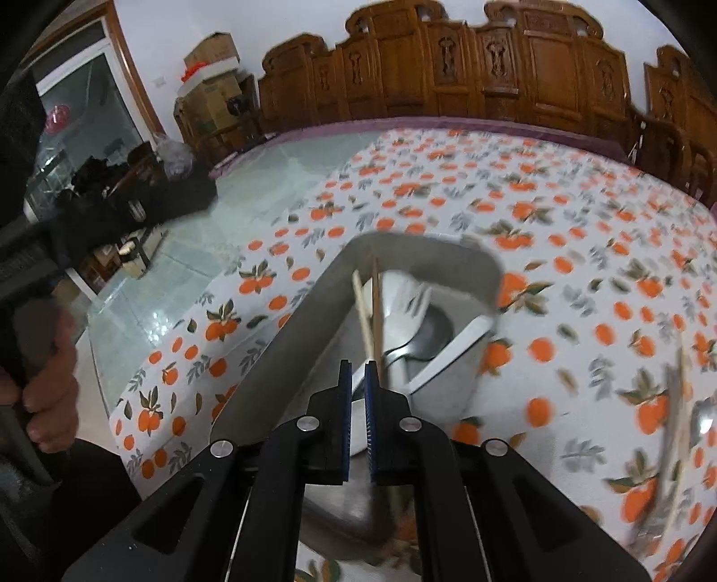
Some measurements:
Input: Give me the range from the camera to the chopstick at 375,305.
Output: Around 203 mm.
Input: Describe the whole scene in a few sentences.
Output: A black gripper reaches toward a gray container of utensils on a table covered with a white cloth patterned with orange fruit and leaves. More utensils lie on the cloth at the right, and a hand is partly visible at the left edge. Carved wooden furniture stands along the back wall, with cardboard boxes and a glass door off to the left.
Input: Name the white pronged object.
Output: It is a fork.
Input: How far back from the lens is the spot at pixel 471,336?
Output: Around 187 mm.
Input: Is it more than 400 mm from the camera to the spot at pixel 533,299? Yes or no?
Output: No.
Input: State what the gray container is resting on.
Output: The gray container is on a table covered with a fruit-patterned cloth.
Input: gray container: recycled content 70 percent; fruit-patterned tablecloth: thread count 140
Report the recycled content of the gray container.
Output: The gray container's recycled content is 70 percent.
